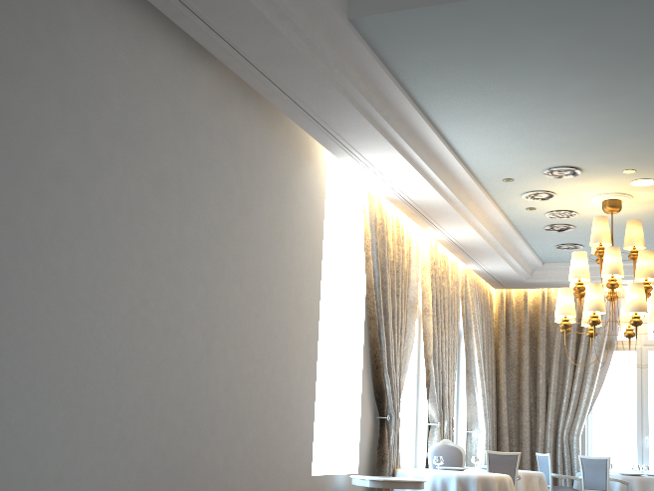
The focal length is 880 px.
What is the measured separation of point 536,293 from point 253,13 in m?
11.3

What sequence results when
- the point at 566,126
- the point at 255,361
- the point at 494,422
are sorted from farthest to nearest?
the point at 494,422, the point at 566,126, the point at 255,361

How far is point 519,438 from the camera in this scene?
15.7 metres

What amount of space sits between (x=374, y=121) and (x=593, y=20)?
2295mm

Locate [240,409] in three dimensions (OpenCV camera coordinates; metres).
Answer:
(-0.75, 1.43, 7.58)

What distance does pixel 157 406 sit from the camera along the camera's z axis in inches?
252

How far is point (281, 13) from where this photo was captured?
639cm

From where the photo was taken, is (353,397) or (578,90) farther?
(353,397)

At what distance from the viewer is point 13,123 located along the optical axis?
5.17 meters

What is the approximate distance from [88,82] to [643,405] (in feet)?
41.4

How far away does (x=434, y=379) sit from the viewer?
12666 millimetres

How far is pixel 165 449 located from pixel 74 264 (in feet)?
5.58

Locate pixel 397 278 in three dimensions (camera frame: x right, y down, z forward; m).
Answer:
(0.90, 0.42, 11.33)

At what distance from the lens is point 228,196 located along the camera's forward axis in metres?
7.55

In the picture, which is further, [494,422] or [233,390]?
[494,422]

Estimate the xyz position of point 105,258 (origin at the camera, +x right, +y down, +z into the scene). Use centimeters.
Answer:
(-150, 9, 591)

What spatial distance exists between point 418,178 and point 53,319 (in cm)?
542

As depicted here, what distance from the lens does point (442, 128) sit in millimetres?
9115

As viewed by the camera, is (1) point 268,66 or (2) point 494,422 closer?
(1) point 268,66

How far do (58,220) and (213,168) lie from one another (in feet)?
6.71

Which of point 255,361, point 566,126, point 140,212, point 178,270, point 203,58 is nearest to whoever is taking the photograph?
point 140,212

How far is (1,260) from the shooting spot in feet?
16.5

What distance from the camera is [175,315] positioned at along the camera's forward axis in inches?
264
